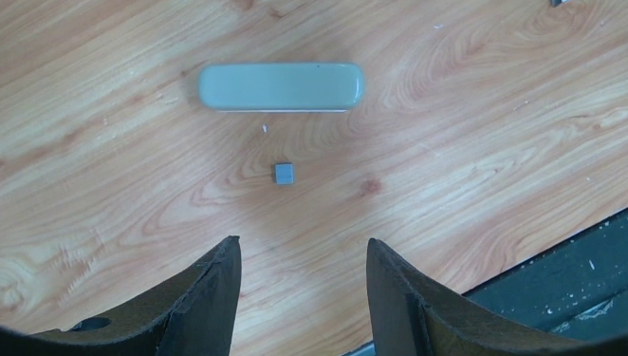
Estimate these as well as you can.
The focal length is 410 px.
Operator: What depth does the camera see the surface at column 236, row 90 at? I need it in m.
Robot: Roughly 0.26 m.
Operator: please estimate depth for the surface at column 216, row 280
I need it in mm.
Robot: I'd say 102 mm.
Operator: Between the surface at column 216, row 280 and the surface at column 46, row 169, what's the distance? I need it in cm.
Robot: Approximately 25 cm.
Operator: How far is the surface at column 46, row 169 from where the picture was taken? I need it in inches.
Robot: Its depth is about 11 in.
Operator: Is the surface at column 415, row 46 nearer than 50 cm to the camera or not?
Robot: yes
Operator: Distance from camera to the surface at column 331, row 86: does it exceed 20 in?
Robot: no
